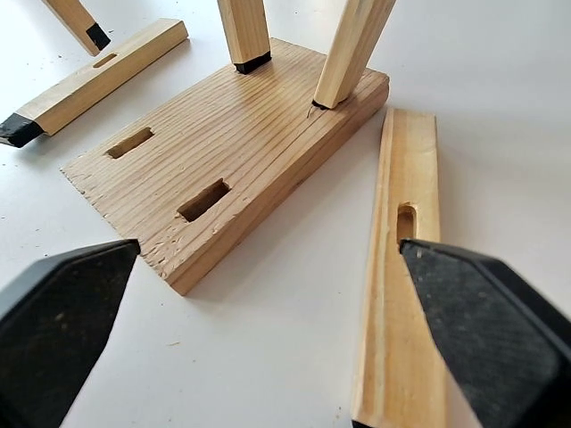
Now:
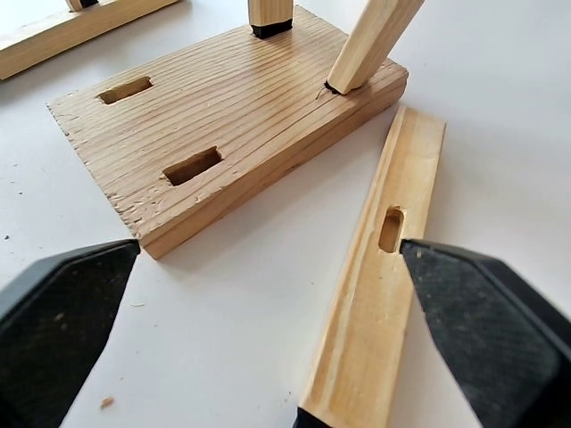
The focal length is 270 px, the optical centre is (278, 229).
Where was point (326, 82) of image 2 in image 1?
[314, 100]
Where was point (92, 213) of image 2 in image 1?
hidden
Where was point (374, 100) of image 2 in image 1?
[361, 108]
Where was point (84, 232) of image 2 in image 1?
hidden
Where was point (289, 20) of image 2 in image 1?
[268, 52]
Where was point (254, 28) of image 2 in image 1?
[237, 65]
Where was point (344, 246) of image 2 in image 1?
[363, 250]
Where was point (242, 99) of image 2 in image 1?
[238, 131]
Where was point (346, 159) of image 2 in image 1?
[347, 167]
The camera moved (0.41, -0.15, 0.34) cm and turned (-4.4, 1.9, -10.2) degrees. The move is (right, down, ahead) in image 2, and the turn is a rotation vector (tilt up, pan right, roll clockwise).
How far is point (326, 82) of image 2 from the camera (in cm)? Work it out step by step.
In image 1: (314, 100)
Lens distortion: small
Corrected for the turn = (314, 100) rotated by (4.4, -1.9, 10.2) degrees = (331, 82)
Parallax in x = 331 - 326 = 5 px, too small to triangulate
Depth by eye ≈ 18.7 cm
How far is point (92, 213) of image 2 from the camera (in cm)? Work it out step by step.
In image 1: hidden, so can't triangulate
Depth by eye ≈ 16.3 cm
